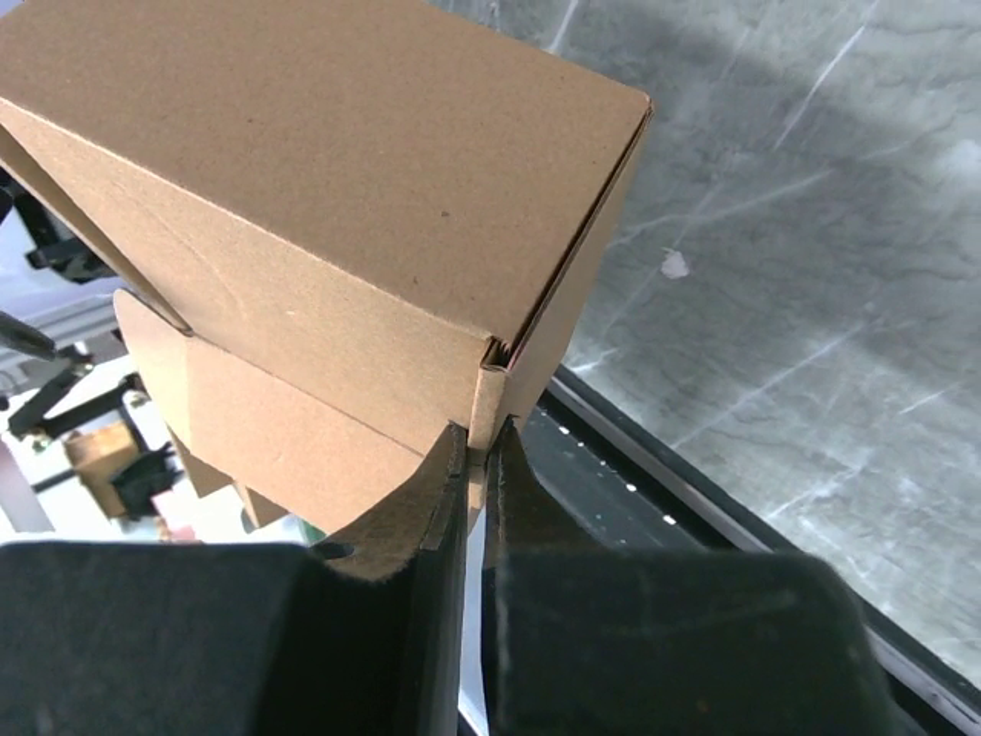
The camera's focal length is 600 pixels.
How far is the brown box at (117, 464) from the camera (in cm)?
258.1
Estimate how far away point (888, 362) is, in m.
0.15
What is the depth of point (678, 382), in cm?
21.5
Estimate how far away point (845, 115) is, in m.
0.14
